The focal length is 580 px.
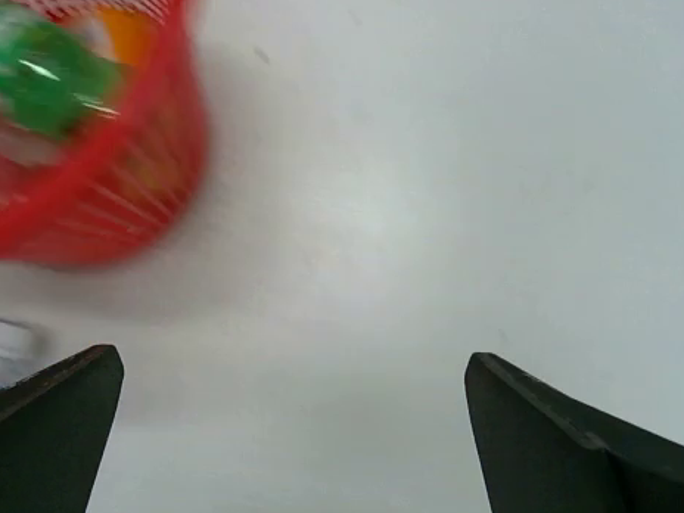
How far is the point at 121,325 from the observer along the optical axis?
40.8 cm

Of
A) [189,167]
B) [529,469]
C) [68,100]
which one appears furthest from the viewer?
[189,167]

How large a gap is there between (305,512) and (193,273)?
0.19 metres

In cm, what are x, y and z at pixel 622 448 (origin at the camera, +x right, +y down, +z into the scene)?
(4.1, 2.8, 8.3)

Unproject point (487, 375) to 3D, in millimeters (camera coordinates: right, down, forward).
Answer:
(34, 28, 134)

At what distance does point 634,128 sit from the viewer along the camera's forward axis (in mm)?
448

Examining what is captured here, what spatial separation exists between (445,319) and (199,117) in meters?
0.22

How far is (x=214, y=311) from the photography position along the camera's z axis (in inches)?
16.19

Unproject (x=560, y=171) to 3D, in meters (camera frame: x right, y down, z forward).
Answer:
(0.161, -0.062, 0.439)

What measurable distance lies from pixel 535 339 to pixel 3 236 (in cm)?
34.2

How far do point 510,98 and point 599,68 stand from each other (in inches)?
2.85

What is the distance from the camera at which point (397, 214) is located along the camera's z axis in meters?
0.43

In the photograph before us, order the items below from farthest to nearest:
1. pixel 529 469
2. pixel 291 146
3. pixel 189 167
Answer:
pixel 291 146, pixel 189 167, pixel 529 469

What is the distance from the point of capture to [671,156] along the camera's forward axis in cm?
44.4

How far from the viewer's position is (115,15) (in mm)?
389

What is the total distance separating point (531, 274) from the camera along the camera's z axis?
1.388ft

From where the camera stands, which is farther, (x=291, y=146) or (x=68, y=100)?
(x=291, y=146)

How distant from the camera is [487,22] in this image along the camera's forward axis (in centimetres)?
46.0

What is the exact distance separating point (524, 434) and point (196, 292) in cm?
33.6

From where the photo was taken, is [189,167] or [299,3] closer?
[189,167]

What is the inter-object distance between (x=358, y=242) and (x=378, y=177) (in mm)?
51

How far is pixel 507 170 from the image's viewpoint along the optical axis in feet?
1.44

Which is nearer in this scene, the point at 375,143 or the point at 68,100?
the point at 68,100
